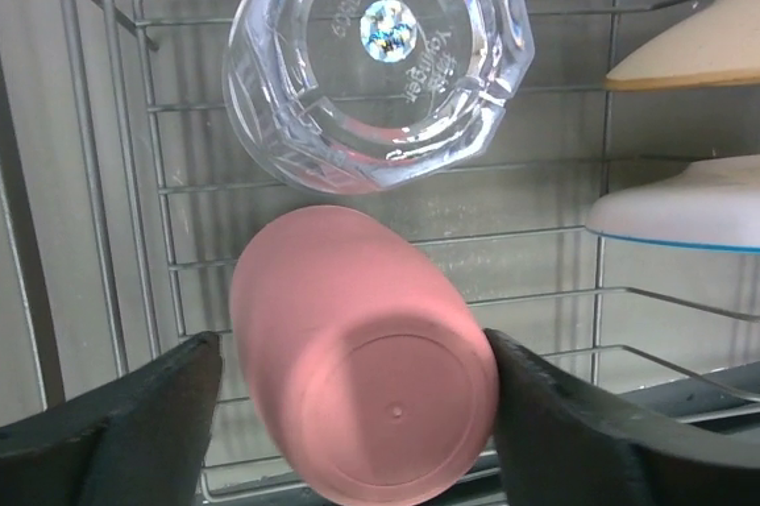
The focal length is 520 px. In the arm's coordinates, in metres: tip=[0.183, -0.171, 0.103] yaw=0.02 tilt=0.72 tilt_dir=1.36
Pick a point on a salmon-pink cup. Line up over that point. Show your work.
Salmon-pink cup: at (366, 356)
Spot straight below the gripper: (348, 343)
Error right in the image: about -0.005 m (measured in the arm's xy plane; from this camera angle, the point appears right of the landing spot)
Error up in the image: about 0.011 m (measured in the arm's xy plane; from this camera angle, the point appears below the landing spot)
Image right, in the arm's axes = (cos(yaw), sin(yaw)) = (cos(0.02), sin(0.02)) = (1.000, 0.020)
Image up, in the arm's axes = (-sin(yaw), cos(yaw)) = (-0.020, 1.000)
Move = error right * image right + error up * image up = -0.005 * (1.000, 0.020) + 0.011 * (-0.020, 1.000) = (-0.005, 0.011) m
Goal = tip + move = (0.183, -0.171) + (-0.005, 0.011) = (0.178, -0.160) m
Length of the move = sqrt((-0.005)^2 + 0.011^2) = 0.012 m
Already lined up (within 0.02 m)? 0.012 < 0.02, so yes
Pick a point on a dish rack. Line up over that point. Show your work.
Dish rack: at (211, 198)
Spot straight below the gripper: (348, 343)
Error right in the image: about -0.042 m
Error up in the image: about 0.041 m
Image right, in the arm's axes = (cos(yaw), sin(yaw)) = (cos(0.02), sin(0.02)) = (1.000, 0.020)
Image up, in the arm's axes = (-sin(yaw), cos(yaw)) = (-0.020, 1.000)
Move = error right * image right + error up * image up = -0.042 * (1.000, 0.020) + 0.041 * (-0.020, 1.000) = (-0.043, 0.040) m
Goal = tip + move = (0.183, -0.171) + (-0.043, 0.040) = (0.140, -0.131) m
Length of the move = sqrt((-0.043)^2 + 0.040^2) = 0.059 m
Already lined up (within 0.02 m)? 0.059 >= 0.02, so no
